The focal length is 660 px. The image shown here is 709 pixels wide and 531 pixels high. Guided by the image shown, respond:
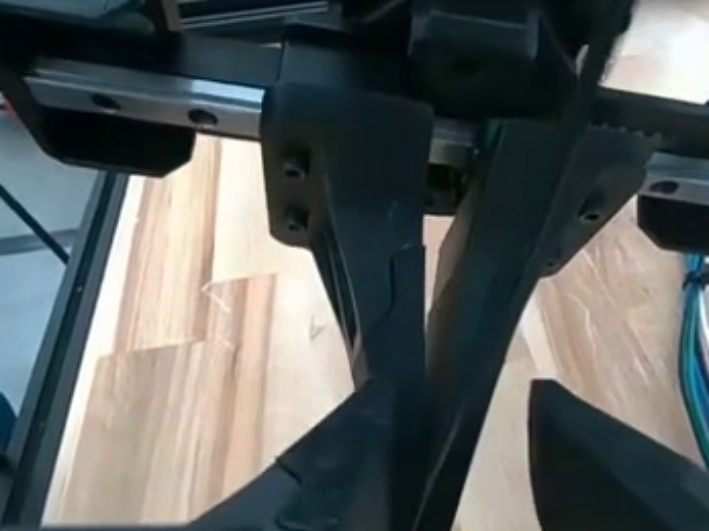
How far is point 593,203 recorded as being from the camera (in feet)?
0.407

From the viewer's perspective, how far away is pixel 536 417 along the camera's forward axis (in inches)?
3.76

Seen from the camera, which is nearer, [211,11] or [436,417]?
[436,417]

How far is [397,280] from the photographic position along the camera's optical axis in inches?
4.53

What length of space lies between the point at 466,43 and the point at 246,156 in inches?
11.53

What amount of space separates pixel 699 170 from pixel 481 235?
55 mm

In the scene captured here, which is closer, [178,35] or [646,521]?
[646,521]

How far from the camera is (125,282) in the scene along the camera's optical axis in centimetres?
32.2

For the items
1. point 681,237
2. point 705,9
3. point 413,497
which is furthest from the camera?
point 705,9

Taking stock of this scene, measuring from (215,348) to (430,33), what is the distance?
0.196m

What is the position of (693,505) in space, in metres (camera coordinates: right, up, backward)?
(0.034, -0.024, -0.063)

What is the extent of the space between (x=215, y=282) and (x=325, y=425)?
23.9cm

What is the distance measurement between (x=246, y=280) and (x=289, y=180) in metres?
0.188

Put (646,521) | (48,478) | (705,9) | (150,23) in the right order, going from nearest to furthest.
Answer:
1. (646,521)
2. (150,23)
3. (48,478)
4. (705,9)

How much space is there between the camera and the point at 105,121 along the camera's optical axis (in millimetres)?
161

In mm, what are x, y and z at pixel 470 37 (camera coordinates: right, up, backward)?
(21, 40, -117)

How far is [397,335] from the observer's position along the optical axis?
11.3 cm

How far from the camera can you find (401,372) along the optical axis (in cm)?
11.1

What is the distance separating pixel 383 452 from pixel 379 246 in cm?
4.4

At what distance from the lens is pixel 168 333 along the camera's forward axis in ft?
0.960

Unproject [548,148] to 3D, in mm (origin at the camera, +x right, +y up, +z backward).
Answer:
(34, 20, -115)

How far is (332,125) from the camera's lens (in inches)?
4.53

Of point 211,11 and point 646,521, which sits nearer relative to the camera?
point 646,521
